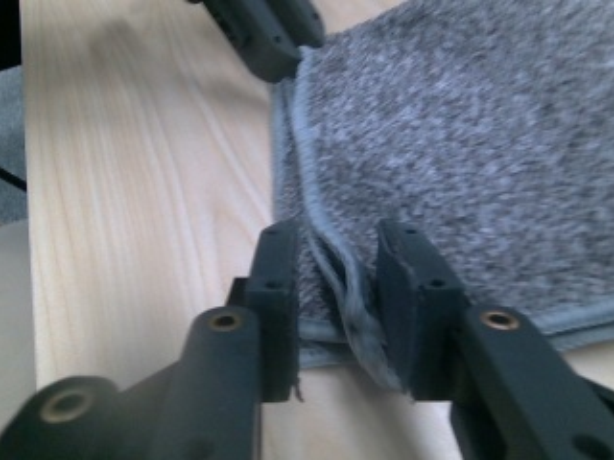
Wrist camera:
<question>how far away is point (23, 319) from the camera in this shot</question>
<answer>0.207 meters</answer>
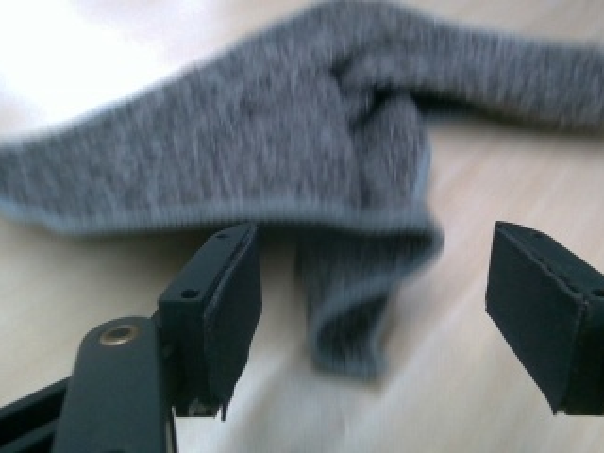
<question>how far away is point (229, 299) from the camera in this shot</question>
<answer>0.079 meters</answer>
